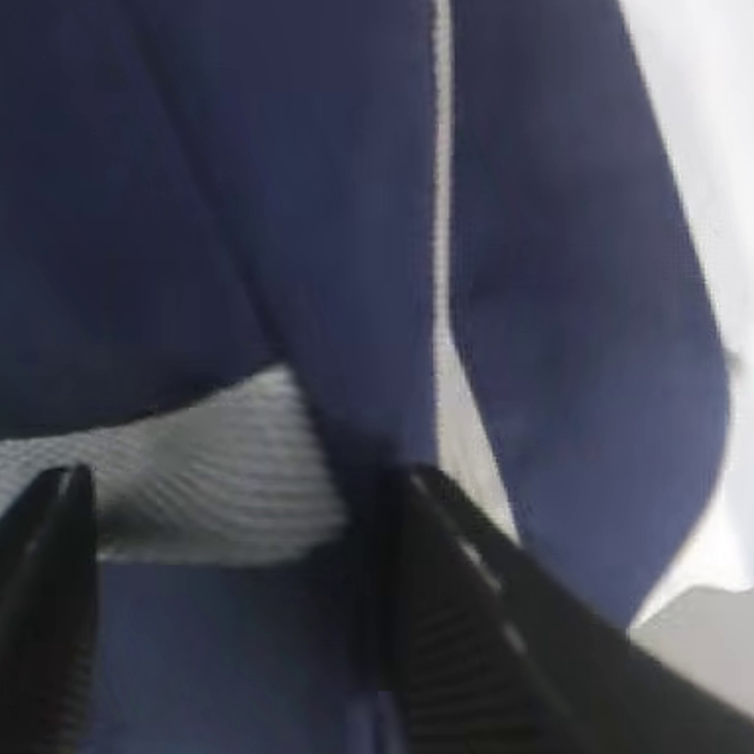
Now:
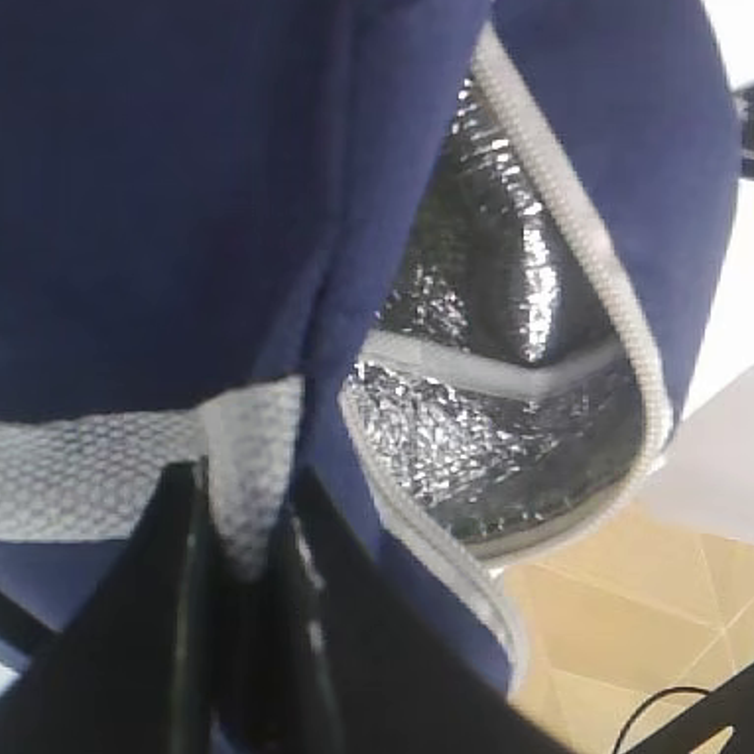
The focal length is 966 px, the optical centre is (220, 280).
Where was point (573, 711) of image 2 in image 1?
out of view
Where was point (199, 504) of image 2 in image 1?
on the gripper
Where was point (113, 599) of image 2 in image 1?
on the gripper
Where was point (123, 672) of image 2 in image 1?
on the gripper
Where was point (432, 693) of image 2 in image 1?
on the gripper
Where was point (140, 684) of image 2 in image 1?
on the gripper
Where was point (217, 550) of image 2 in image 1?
on the gripper
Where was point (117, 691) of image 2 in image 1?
on the gripper
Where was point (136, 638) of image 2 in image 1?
on the gripper
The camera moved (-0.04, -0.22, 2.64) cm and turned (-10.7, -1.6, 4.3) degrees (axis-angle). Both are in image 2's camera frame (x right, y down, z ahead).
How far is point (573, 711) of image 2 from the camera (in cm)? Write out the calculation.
Match in image 1: out of view, so can't triangulate
Depth ≈ 162.9 cm
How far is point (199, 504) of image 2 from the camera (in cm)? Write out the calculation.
Match in image 1: it moves with the camera, so can't triangulate
Depth ≈ 10.3 cm
